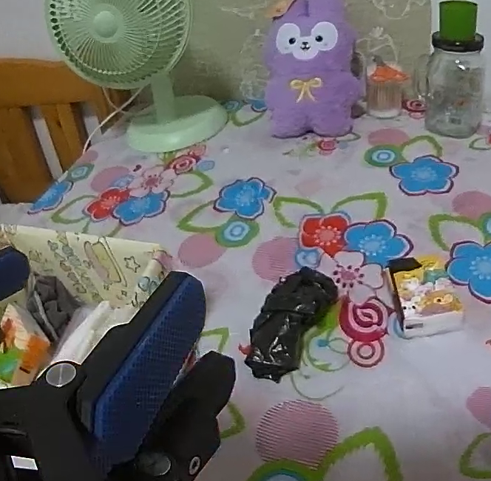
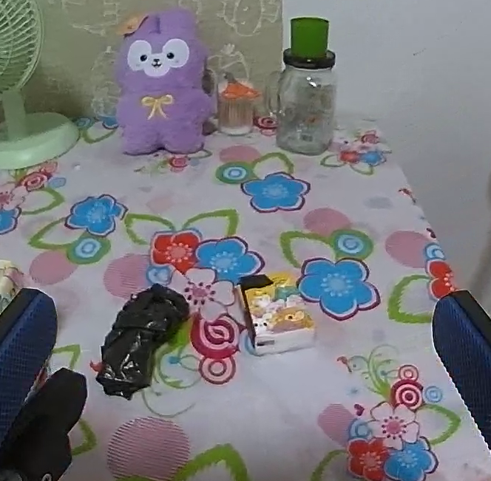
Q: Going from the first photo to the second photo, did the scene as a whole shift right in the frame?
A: no
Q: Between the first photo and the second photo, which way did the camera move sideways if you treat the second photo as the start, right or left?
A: left
